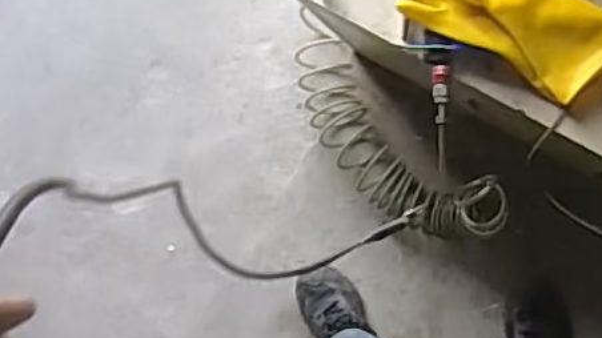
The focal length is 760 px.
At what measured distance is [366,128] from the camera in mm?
1226

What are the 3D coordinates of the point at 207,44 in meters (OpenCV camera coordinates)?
(-0.161, -0.216, 1.332)

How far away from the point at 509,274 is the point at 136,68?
0.726 m

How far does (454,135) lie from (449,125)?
0.062ft

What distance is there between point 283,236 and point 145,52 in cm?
40.4

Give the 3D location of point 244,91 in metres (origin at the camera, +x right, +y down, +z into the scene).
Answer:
(-0.095, -0.134, 1.314)

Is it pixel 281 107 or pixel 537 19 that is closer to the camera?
pixel 537 19

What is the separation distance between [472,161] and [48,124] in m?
0.752

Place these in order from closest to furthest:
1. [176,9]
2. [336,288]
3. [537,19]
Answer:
[537,19] < [336,288] < [176,9]

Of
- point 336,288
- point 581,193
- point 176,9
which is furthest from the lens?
point 176,9

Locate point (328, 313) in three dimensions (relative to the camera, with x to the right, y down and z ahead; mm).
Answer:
(43, 223, 1181)

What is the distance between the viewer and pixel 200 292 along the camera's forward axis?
129.2cm

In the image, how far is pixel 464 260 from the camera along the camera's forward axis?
1179 millimetres

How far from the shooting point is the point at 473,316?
116.3 cm

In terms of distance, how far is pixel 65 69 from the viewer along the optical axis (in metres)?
1.400

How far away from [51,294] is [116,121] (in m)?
0.323

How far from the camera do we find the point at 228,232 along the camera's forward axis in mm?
1303

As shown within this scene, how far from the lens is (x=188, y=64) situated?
1.339 m

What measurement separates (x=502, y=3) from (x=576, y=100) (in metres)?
0.140

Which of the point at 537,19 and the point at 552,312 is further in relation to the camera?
the point at 552,312

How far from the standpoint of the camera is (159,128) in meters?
1.348

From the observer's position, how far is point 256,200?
4.250 feet

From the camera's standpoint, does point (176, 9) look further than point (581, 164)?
Yes
